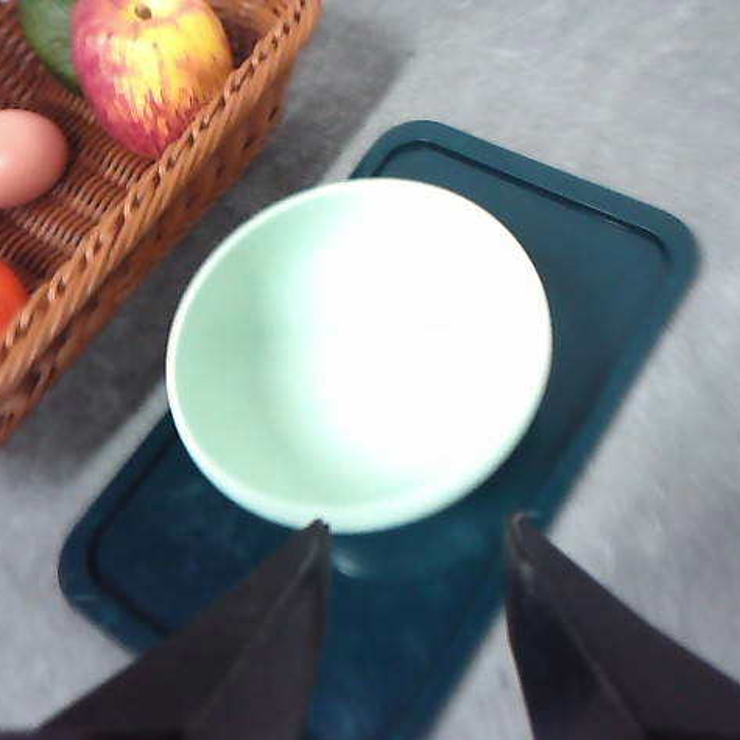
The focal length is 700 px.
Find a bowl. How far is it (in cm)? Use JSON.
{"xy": [360, 341], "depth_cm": 29.6}
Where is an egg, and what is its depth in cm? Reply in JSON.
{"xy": [3, 156], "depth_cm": 32.8}
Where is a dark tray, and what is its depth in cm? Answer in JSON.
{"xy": [162, 544], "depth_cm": 28.2}
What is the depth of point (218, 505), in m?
0.286
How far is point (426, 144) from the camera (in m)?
0.344
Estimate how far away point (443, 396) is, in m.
0.284
